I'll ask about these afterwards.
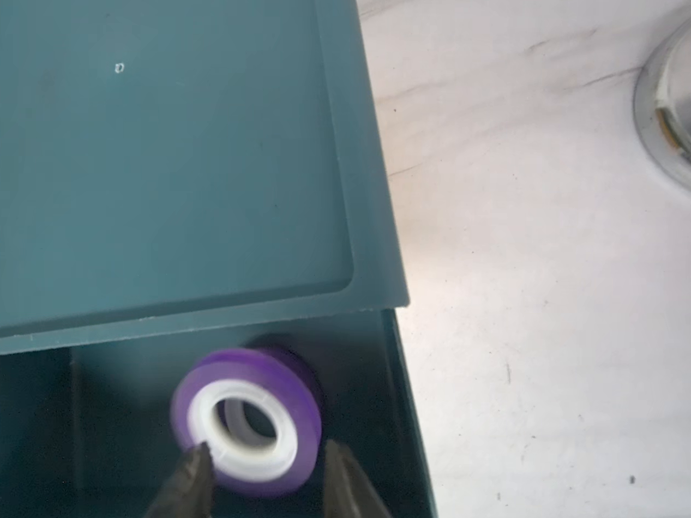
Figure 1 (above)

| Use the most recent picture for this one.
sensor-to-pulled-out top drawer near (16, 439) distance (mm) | 152 |
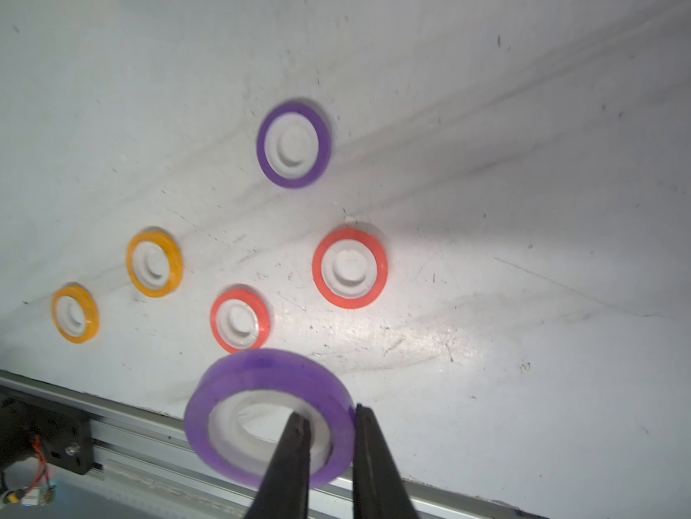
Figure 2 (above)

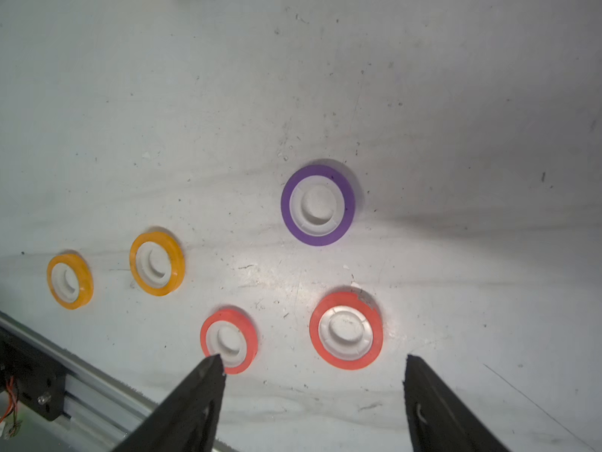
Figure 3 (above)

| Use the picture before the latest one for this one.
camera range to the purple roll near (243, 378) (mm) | 81 |
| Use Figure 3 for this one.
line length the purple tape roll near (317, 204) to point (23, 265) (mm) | 346 |
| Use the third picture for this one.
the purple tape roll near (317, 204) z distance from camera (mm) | 184 |
